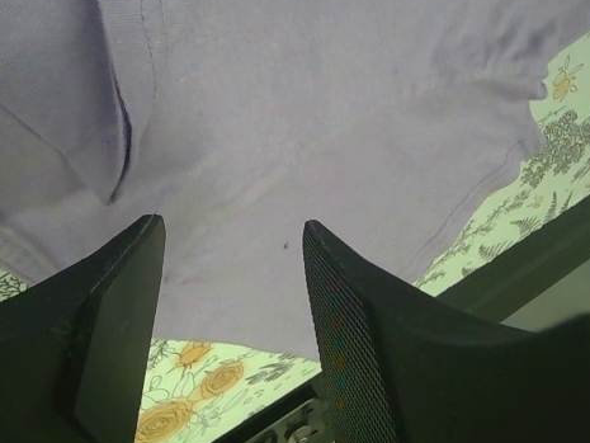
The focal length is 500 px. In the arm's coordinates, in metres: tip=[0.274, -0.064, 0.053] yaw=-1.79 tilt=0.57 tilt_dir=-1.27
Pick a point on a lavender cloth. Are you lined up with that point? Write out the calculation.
Lavender cloth: at (315, 38)
Going straight down, the gripper lands at: (175, 163)
Gap right in the image ~ 0.056 m
Gap up in the image ~ 0.037 m
Image right, in the arm's axes = (cos(yaw), sin(yaw)) = (cos(-1.79), sin(-1.79)) = (-0.217, -0.976)
Image up, in the arm's axes = (-sin(yaw), cos(yaw)) = (0.976, -0.217)
Move = gap right * image right + gap up * image up = 0.056 * (-0.217, -0.976) + 0.037 * (0.976, -0.217) = (0.024, -0.063) m
Target = tip + move = (0.274, -0.064) + (0.024, -0.063) = (0.298, -0.127) m
Length of the move = sqrt(0.024**2 + (-0.063)**2) = 0.067 m
Lined up (within 0.02 m)? 0.067 >= 0.02, so no
